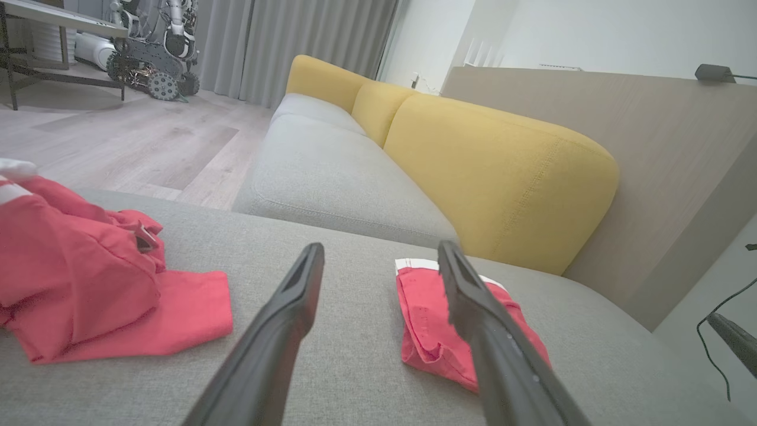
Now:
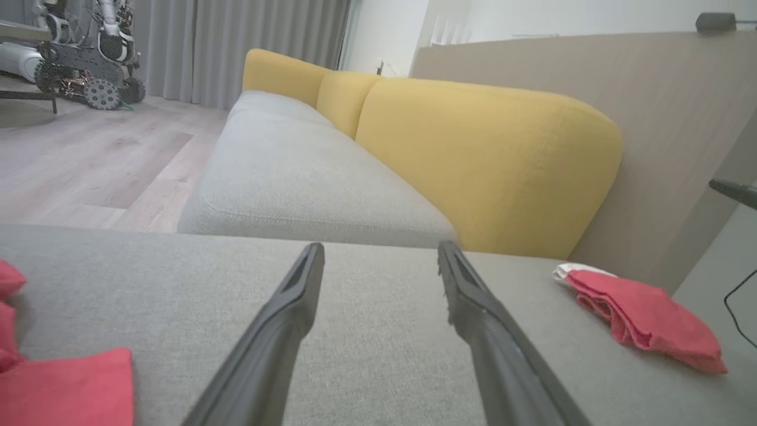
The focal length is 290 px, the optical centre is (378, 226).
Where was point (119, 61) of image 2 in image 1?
[180, 58]
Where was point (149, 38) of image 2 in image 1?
[207, 37]
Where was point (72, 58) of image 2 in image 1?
[140, 52]
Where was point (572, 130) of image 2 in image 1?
[567, 160]
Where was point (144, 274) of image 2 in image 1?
[224, 235]
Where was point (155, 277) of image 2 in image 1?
[231, 237]
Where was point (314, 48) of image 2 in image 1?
[356, 56]
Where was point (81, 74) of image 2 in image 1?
[146, 66]
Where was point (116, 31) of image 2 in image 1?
[181, 30]
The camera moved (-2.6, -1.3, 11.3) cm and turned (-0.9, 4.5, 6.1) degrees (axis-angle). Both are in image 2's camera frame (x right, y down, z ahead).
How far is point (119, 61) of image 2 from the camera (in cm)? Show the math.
Match in image 1: (180, 58)
Lens distortion: too large to triangulate
Depth by eye ≈ 198.0 cm
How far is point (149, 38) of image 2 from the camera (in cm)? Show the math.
Match in image 1: (207, 37)
Lens distortion: too large to triangulate
Depth by eye ≈ 257.5 cm
